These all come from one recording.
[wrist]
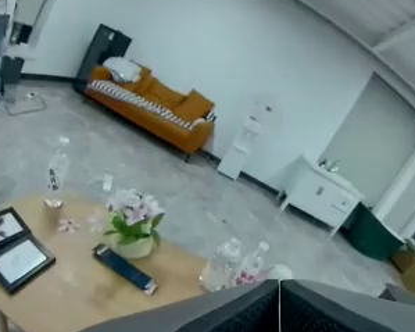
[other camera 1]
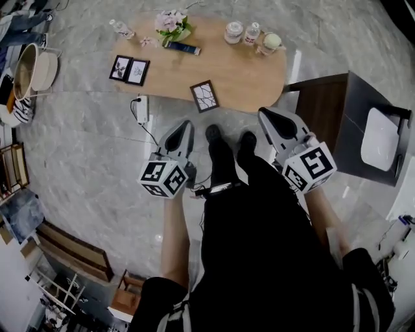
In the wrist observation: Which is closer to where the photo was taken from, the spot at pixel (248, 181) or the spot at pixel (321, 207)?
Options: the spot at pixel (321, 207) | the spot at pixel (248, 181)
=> the spot at pixel (321, 207)
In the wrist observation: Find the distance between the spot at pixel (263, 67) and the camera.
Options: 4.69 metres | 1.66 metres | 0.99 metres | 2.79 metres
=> 2.79 metres
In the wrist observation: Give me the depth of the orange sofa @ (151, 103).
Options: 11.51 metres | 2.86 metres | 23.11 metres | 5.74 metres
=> 2.86 metres
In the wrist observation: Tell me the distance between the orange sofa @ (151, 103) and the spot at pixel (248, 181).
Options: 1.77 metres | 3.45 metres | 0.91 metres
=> 1.77 metres
